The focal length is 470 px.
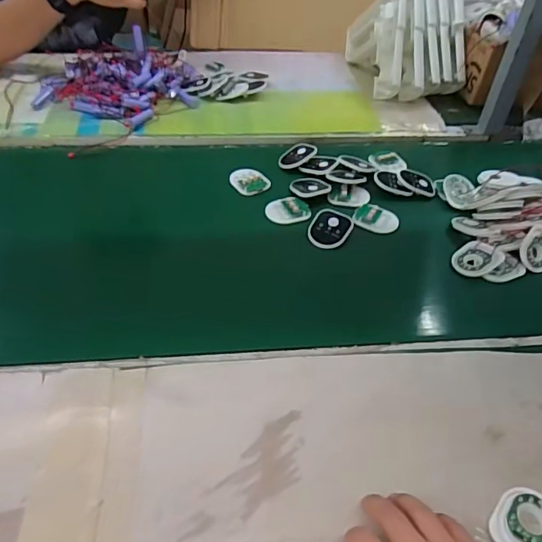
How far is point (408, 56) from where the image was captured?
811 mm

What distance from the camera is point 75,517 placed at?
354mm

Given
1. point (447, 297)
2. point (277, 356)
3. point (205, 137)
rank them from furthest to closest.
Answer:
1. point (205, 137)
2. point (447, 297)
3. point (277, 356)

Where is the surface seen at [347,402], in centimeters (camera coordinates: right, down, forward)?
(6.9, 11.9, 42.6)

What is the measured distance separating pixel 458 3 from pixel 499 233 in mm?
490

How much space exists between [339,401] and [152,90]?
616 mm

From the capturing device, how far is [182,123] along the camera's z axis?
757 millimetres

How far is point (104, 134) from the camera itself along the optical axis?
72.9 cm

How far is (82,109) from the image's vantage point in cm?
74.3

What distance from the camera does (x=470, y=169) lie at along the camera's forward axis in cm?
84.7

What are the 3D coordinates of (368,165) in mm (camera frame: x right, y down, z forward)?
(145, -158, 703)

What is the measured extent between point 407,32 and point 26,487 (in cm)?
84.1

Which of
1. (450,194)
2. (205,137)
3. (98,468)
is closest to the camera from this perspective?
(98,468)

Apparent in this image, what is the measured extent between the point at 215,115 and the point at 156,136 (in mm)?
109

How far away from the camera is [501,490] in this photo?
374 millimetres

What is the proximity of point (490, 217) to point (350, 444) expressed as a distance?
14.94 inches

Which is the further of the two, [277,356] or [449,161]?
[449,161]

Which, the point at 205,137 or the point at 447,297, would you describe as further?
the point at 205,137

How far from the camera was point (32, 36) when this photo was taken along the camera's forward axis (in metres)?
0.88

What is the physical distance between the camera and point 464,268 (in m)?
0.56

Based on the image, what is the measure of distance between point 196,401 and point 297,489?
4.53 inches

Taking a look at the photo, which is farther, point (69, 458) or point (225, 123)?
point (225, 123)

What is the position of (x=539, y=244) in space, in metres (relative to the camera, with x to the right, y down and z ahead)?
(0.326, -0.032, 0.572)
